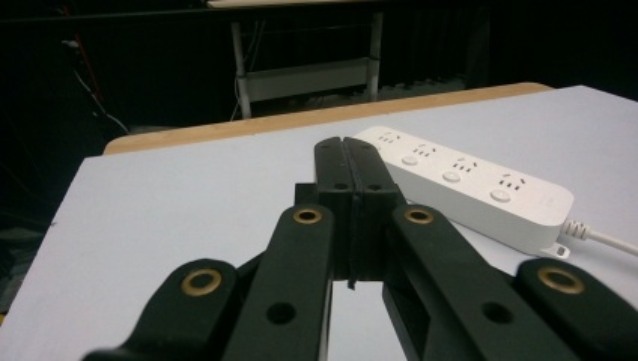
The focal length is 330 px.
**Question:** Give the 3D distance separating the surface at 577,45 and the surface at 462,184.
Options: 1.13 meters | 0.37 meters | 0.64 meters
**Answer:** 1.13 meters

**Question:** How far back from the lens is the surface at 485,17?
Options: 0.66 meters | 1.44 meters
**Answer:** 1.44 meters

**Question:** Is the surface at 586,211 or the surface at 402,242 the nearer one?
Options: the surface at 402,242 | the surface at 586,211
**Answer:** the surface at 402,242

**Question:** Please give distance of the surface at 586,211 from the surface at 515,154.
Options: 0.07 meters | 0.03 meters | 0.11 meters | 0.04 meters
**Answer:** 0.11 meters

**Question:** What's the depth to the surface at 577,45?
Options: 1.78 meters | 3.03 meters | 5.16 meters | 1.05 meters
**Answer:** 1.05 meters

